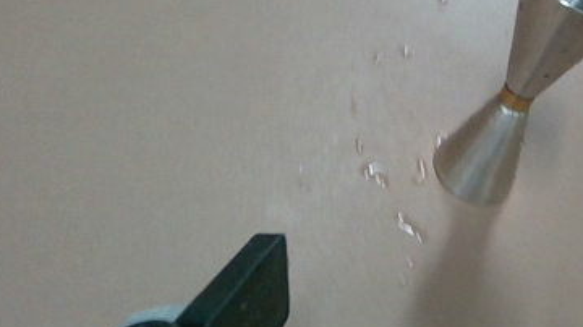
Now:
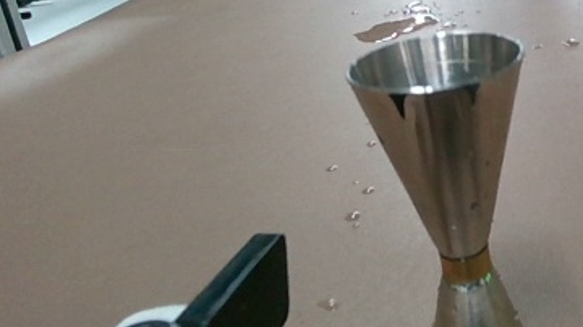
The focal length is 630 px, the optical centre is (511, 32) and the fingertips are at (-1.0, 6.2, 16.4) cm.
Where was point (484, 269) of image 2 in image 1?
[523, 109]
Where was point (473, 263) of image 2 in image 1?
[520, 102]
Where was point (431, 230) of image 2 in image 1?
[511, 68]
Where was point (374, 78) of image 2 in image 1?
out of view
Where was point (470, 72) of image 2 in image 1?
out of view
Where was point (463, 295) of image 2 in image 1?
[503, 114]
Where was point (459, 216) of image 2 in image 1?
[532, 72]
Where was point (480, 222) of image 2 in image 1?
[541, 85]
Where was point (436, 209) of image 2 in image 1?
[523, 64]
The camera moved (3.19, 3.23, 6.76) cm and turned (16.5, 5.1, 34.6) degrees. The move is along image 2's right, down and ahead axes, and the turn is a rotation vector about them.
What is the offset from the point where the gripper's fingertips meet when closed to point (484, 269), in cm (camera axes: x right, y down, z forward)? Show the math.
Match in image 1: (523, 109)
Lens distortion: small
Corrected for the turn = (523, 109) rotated by (-16.5, -5.1, -34.6) degrees = (570, 288)
Parallax in x = 570 - 484 = 86 px
Pixels from centre = 570 - 511 = 59 px
Depth = (focal length · move right - pixels from centre · move ahead) / parallax = (630 · 3.19 - 59 · 6.76) / 86 = (2009.7 - 398.84) / 86 = 1610.86 / 86 = 18.7 cm
Right of the camera = (x - centre x) · depth / focal length = (484 - 511) · 18.7 / 630 = -0.8 cm
Down from the camera = (y - centre y) · depth / focal length = (269 - 32) · 18.7 / 630 = 7.0 cm
From the fingertips = (right, down, depth) - fingertips = (-0.8, 7.0, 18.7) - (-1.0, 6.2, 16.4) = (0.2, 0.8, 2.3) cm
If I closed now, would that point be between the fingertips? no
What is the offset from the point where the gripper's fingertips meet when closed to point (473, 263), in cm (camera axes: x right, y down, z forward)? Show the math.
Match in image 1: (520, 102)
Lens distortion: small
Corrected for the turn = (520, 102) rotated by (-16.5, -5.1, -34.6) degrees = (563, 283)
Parallax in x = 563 - 473 = 90 px
Pixels from centre = 563 - 511 = 52 px
Depth = (focal length · move right - pixels from centre · move ahead) / parallax = (630 · 3.19 - 52 · 6.76) / 90 = (2009.7 - 351.52) / 90 = 1658.18 / 90 = 18.4 cm
Right of the camera = (x - centre x) · depth / focal length = (473 - 511) · 18.4 / 630 = -1.1 cm
Down from the camera = (y - centre y) · depth / focal length = (263 - 32) · 18.4 / 630 = 6.7 cm
From the fingertips = (right, down, depth) - fingertips = (-1.1, 6.7, 18.4) - (-1.0, 6.2, 16.4) = (-0.1, 0.5, 2.0) cm
If I closed now, would that point be between the fingertips? no
